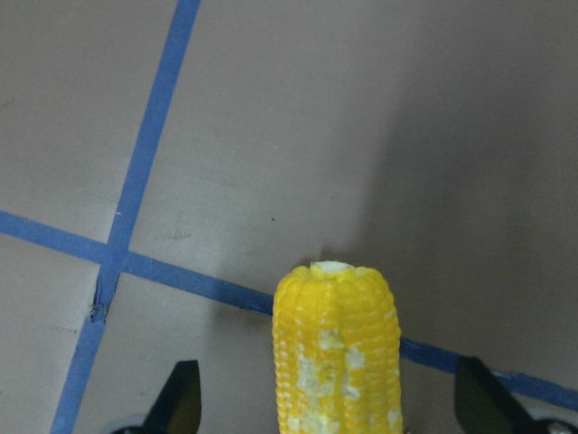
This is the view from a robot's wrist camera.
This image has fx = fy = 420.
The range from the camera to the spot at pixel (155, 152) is 0.193m.
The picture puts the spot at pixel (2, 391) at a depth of 0.197m.
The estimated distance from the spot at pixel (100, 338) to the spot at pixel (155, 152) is 0.091m.
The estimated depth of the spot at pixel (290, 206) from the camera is 0.195m.
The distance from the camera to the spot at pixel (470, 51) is 0.193m.
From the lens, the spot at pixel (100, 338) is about 0.196m away.
